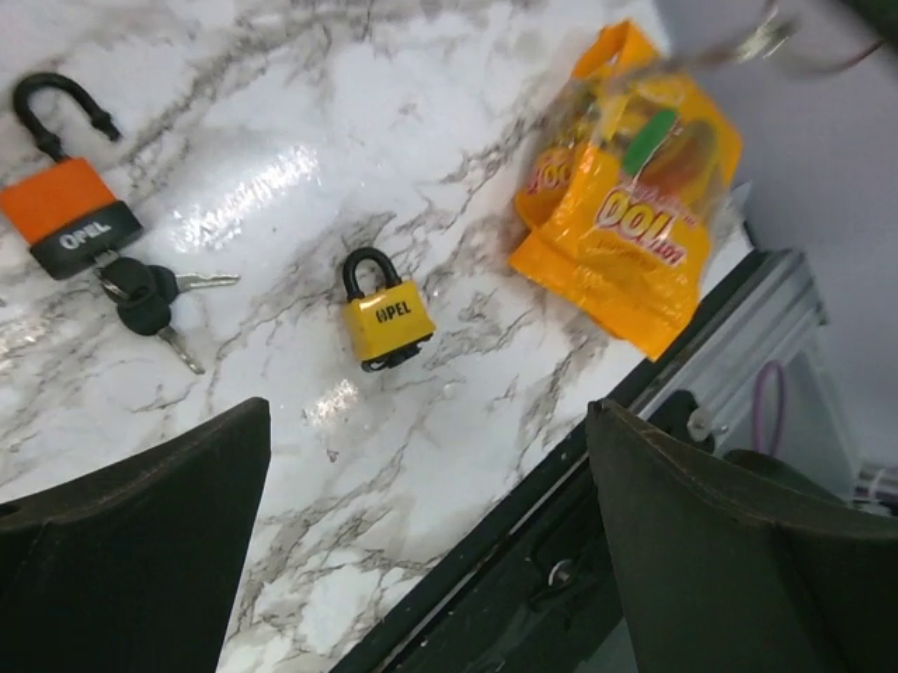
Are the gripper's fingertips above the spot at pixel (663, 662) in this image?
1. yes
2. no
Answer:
1
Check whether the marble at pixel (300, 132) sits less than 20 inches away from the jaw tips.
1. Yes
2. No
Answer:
1
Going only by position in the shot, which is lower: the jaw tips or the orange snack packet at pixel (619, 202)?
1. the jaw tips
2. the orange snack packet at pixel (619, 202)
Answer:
1
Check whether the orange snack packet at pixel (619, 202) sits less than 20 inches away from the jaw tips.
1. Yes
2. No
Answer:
1
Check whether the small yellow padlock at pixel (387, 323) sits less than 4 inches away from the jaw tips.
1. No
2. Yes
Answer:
1
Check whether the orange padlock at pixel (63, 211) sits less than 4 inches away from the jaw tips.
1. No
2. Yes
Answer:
1
